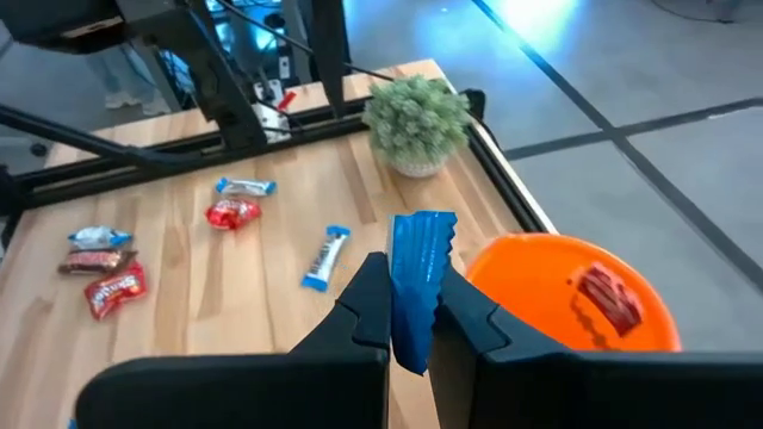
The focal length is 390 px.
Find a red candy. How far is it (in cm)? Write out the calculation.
Pixel: (229, 215)
Opposite edges: (206, 214), (259, 214)
Size in pixels = 259 - 206 = 53 px
Actual size ~ 7.2 cm
Depth = focal length * actual size / size in pixels = 390 * 7.2 / 53 = 53.0 cm
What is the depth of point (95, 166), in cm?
65.1
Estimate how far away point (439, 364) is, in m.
0.082
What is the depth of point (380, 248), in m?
0.522
